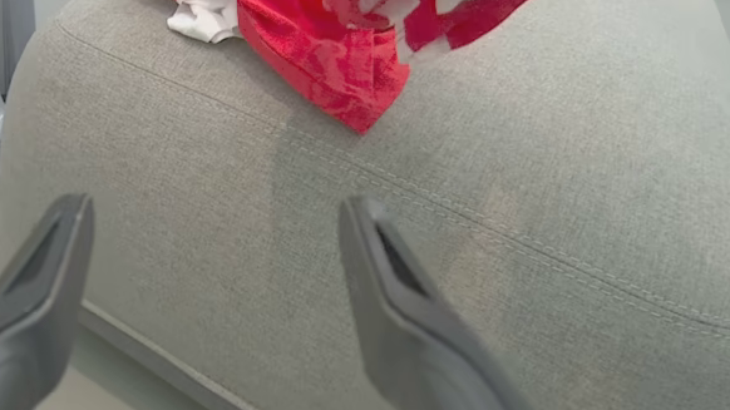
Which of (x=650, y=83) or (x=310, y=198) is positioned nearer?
(x=310, y=198)

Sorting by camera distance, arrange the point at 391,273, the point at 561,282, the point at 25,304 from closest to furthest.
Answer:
the point at 25,304 → the point at 391,273 → the point at 561,282

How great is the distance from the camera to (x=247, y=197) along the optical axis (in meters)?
0.37

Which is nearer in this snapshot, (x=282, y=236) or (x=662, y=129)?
(x=282, y=236)

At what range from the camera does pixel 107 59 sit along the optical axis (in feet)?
1.28

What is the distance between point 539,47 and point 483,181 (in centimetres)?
17.0

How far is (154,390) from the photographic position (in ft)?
1.83

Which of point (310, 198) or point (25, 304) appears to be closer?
point (25, 304)

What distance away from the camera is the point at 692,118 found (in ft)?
1.59

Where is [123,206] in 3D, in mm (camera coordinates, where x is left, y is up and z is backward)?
(163, -1, -398)

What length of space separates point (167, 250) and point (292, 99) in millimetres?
133

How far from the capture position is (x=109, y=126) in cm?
38.5

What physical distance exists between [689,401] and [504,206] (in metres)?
0.13

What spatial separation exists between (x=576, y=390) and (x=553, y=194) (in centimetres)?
10.5

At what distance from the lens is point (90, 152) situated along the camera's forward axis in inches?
15.42

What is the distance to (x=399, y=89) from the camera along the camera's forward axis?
0.40 m

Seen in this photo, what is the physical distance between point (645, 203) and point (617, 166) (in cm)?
2.8

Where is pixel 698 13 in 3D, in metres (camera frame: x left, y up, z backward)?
(-0.352, 0.209, -0.755)

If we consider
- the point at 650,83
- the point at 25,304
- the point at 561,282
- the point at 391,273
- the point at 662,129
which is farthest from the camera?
the point at 650,83

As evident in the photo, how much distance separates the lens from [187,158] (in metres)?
0.38

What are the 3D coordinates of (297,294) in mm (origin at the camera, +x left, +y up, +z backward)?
(41, -55, -381)

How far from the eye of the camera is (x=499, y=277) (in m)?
0.36
